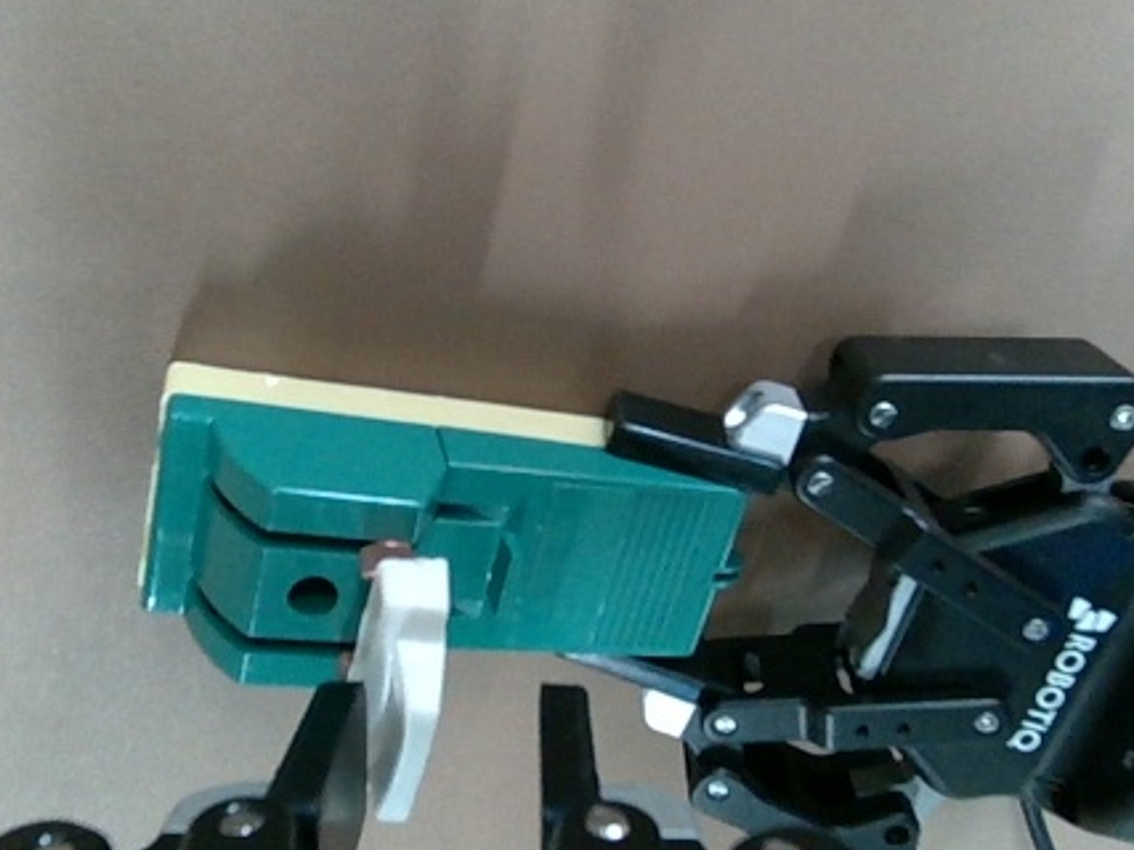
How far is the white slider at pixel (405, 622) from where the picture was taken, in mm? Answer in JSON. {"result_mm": 155}
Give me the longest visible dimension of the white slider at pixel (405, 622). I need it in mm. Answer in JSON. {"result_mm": 39}
